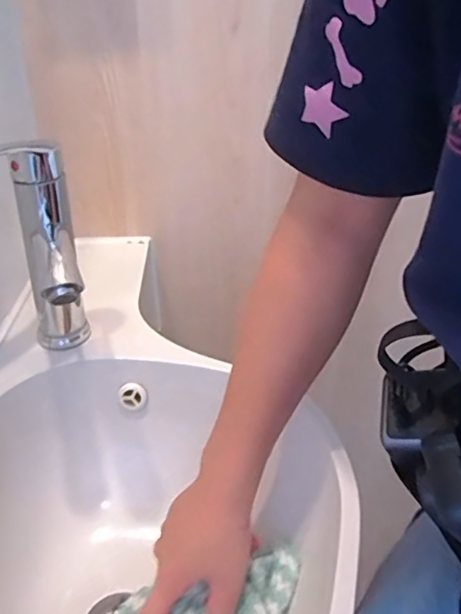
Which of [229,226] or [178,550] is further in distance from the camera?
[229,226]

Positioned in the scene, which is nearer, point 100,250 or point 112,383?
point 112,383

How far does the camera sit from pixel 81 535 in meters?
0.48

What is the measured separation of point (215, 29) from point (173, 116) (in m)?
0.10

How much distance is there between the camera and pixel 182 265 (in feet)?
2.42

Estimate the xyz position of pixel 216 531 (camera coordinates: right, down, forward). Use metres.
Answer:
(-0.011, 0.155, 0.395)

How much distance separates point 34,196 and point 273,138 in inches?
8.71

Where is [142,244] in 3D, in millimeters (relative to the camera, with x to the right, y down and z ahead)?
(-116, -82, 709)

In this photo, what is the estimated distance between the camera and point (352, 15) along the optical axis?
0.809 ft

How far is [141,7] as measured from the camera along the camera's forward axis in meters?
0.57

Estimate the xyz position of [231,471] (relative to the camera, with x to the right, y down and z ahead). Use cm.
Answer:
(-0.1, 11.1, 38.8)

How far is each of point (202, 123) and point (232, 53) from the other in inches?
3.27

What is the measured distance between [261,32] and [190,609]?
54.9 cm

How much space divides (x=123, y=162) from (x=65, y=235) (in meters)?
0.23

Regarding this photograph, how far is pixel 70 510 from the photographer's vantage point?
0.48m

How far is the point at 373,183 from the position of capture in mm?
296

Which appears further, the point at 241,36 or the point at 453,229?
the point at 241,36

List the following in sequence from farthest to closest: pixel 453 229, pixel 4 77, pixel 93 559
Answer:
1. pixel 4 77
2. pixel 93 559
3. pixel 453 229

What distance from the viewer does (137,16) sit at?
1.877ft

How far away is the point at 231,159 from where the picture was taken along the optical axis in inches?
25.82

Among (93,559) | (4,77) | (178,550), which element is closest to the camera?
(178,550)

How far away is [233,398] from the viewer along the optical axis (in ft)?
1.28

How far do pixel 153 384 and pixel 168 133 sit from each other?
303 millimetres
